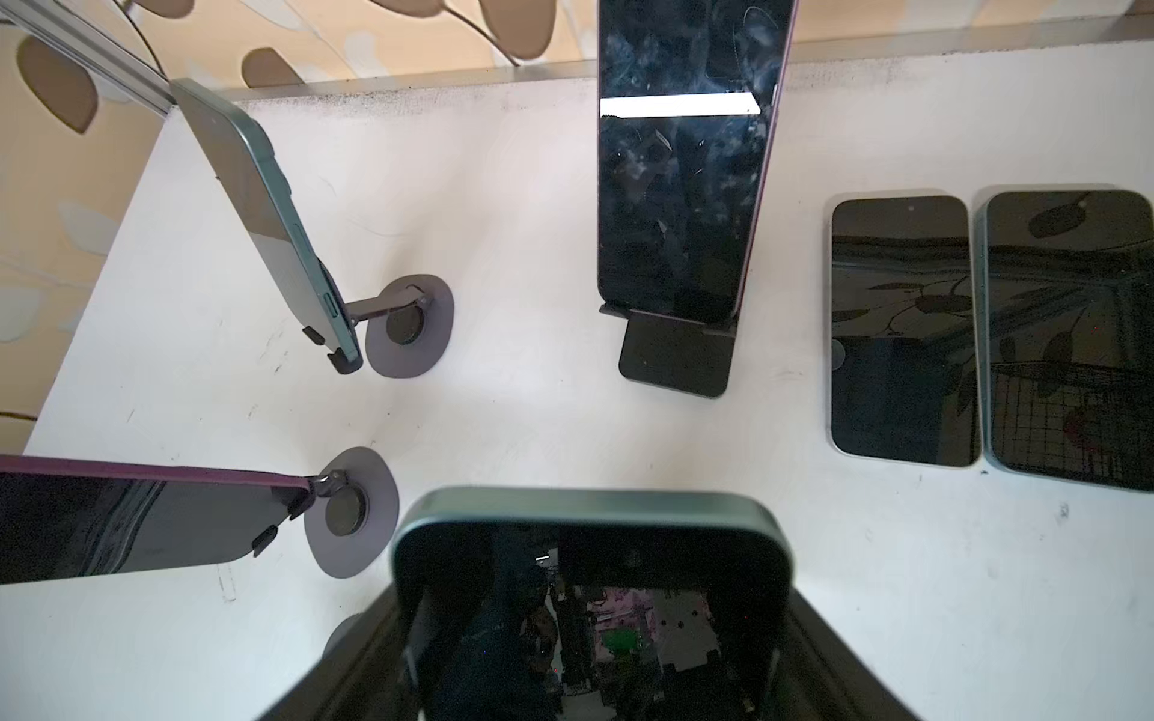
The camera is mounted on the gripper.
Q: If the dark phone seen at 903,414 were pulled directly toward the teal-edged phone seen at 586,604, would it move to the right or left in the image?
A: left
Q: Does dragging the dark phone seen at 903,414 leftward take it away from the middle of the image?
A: no
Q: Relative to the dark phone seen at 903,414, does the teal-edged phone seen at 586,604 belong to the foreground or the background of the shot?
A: the foreground
